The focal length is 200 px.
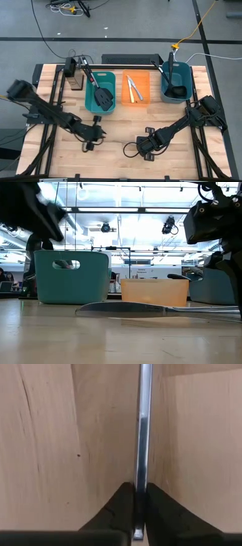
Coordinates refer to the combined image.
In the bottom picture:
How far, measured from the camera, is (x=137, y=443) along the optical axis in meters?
0.09

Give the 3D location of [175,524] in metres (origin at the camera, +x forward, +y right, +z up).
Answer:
(0.062, 0.017, -0.022)

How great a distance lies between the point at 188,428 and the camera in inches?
3.59

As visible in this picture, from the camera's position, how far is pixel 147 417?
0.09m

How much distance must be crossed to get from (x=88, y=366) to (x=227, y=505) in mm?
92

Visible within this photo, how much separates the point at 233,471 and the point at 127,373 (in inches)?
2.64

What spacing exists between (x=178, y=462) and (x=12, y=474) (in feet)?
0.27

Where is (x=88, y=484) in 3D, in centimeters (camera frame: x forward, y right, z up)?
(9.7, -1.6, -1.4)

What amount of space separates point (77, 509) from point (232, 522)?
76 mm

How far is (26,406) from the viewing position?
0.308 feet

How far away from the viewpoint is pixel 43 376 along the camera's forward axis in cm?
9.2

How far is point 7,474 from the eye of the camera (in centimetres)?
9.9

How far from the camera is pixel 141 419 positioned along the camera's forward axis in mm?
91

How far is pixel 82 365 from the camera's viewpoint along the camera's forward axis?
0.295 feet
